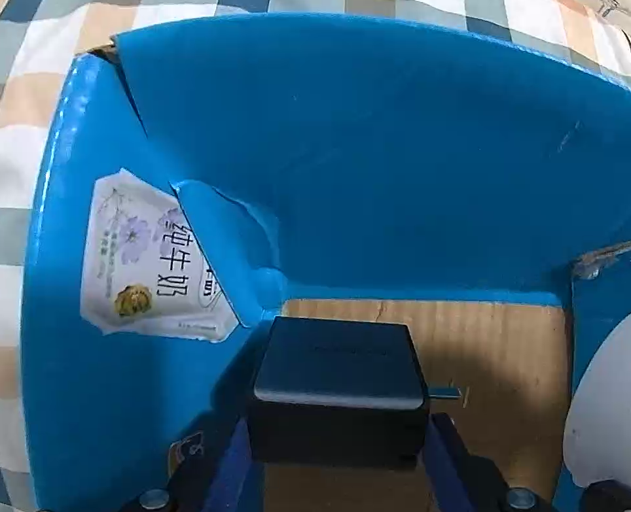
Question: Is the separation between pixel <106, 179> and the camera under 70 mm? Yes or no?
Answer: No.

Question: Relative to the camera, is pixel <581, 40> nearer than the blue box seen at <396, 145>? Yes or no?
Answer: No.

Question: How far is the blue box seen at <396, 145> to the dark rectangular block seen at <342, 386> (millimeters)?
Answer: Around 70 mm.

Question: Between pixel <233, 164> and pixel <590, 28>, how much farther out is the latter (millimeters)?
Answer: Around 96 mm.

